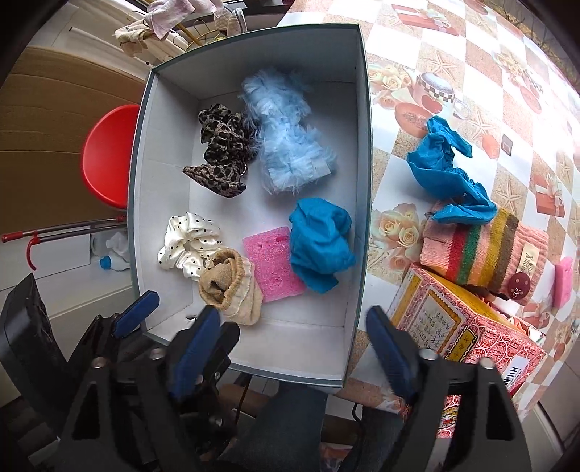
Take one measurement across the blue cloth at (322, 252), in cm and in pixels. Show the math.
Physical span ≈ 8.4 cm
Opposite edges: (320, 198), (324, 292)
Apparent span = √((324 − 320)² + (292 − 198)²) = 94 px
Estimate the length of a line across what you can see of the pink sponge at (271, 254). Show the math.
Physical span ≈ 6.9 cm
Opposite edges: (265, 232), (283, 297)
Apparent span = √((283 − 265)² + (297 − 232)²) = 67 px
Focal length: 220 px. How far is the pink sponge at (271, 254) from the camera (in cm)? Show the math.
Depth = focal length × physical span ÷ apparent span = 220 × 6.9 ÷ 67 = 22.7 cm
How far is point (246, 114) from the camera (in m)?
0.19
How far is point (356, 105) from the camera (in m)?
0.20
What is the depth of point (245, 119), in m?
0.19
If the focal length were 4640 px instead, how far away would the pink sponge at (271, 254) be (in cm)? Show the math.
Depth = focal length × physical span ÷ apparent span = 4640 × 6.9 ÷ 67 = 477.9 cm
